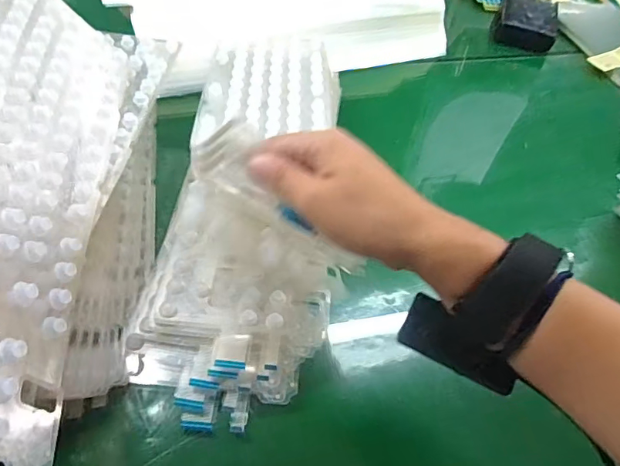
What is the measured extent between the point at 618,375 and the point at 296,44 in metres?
0.45

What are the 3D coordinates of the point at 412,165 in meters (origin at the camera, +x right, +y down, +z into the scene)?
(0.238, -0.156, 1.106)

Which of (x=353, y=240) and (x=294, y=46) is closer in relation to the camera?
(x=353, y=240)

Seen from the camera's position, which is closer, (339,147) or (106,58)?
(339,147)

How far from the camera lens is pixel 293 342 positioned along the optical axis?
1.095 feet

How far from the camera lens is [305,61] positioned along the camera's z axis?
1.669 feet

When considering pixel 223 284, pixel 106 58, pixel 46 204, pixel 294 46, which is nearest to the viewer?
pixel 46 204

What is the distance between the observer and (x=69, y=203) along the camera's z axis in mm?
310

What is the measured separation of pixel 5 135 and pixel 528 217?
100.6 cm

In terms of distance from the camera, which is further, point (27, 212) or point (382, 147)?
point (382, 147)

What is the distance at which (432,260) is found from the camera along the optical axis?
237mm

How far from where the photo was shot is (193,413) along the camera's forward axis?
320 millimetres

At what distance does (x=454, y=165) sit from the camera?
3.711 feet

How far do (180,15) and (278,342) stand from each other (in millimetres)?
416

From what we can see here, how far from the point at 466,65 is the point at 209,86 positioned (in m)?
0.70

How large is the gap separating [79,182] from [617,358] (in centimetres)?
32.4

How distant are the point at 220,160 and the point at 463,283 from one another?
0.529ft

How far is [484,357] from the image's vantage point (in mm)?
257

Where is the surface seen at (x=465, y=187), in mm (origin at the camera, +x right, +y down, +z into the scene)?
(390, -113, 1197)

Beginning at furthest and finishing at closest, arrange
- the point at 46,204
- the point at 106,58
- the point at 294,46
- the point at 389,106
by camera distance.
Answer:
the point at 389,106
the point at 294,46
the point at 106,58
the point at 46,204

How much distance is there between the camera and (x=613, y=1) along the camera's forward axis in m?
0.76

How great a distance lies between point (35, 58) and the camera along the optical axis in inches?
12.94

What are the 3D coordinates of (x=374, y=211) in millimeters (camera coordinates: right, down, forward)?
(33, -11, 244)
